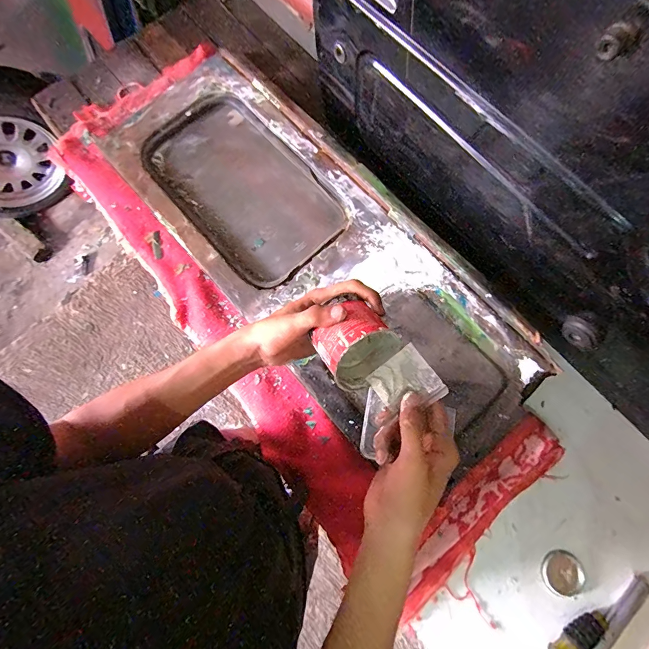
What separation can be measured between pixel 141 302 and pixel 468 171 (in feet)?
4.249

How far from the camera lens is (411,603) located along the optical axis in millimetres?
625

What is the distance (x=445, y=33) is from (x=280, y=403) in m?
0.646

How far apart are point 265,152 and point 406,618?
3.051 feet

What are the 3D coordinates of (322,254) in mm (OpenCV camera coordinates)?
(-4, -137, 720)

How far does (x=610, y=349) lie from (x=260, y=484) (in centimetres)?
61.5

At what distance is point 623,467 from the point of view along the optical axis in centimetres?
68.5

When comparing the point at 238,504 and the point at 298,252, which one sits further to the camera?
the point at 298,252

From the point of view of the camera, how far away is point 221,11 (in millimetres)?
964

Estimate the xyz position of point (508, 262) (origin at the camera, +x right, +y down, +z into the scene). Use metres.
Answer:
(0.330, -0.111, 0.658)

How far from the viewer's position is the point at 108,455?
38.9 cm

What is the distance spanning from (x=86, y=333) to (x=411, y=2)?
1.479m

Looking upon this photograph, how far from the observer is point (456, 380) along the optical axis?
2.190 ft

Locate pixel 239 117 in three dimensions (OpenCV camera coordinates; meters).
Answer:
(-0.187, -0.453, 0.802)

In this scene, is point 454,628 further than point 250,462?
Yes

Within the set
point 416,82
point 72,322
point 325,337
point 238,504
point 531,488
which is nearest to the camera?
point 325,337

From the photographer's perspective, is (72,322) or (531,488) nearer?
(531,488)

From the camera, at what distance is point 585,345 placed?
63.9cm

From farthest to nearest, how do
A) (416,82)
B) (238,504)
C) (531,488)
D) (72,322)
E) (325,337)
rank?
(72,322) > (531,488) > (416,82) > (238,504) > (325,337)

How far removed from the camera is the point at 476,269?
688mm

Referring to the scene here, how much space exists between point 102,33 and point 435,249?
5.706 ft

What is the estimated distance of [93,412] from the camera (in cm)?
38.4

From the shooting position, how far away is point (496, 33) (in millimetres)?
471
